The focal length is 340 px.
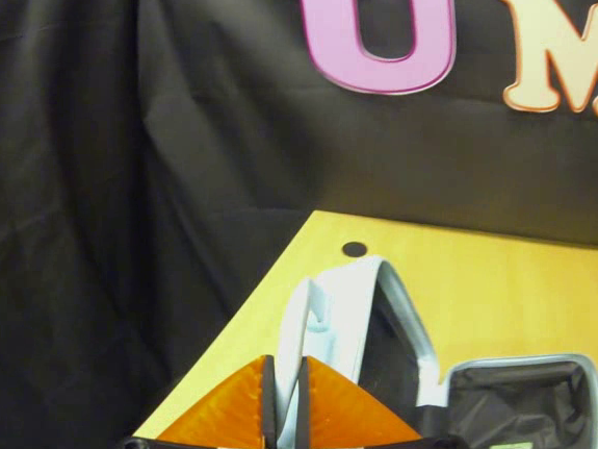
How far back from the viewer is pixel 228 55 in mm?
620

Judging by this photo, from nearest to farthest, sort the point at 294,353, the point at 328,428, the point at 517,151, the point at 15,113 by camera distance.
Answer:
the point at 328,428 < the point at 294,353 < the point at 15,113 < the point at 517,151

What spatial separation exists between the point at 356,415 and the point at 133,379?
2.788 ft

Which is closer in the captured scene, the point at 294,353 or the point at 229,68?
the point at 294,353

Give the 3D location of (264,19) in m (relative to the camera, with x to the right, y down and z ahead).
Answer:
(-0.065, -0.465, 0.546)

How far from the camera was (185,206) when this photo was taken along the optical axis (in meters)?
0.834

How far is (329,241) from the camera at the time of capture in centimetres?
71.1

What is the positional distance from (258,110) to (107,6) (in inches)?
18.36

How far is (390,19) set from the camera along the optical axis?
0.476 metres

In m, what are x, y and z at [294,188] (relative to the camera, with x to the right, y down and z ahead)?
(-0.010, -0.099, 0.793)

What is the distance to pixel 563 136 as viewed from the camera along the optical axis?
1.579ft

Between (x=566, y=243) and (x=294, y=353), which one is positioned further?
(x=566, y=243)

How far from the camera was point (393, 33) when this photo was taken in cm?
49.3

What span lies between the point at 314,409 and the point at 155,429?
1.264 feet

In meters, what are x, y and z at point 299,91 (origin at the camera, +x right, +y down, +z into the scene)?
(0.001, -0.308, 0.630)

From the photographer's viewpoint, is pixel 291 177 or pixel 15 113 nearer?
pixel 15 113

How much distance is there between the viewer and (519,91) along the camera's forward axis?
0.469 metres

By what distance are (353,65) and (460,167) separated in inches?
12.32

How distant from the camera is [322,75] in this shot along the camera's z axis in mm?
590

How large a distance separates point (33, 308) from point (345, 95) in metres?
0.766

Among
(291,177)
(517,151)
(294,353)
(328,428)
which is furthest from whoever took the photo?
(291,177)

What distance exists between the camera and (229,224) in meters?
0.871

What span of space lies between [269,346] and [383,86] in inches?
21.69
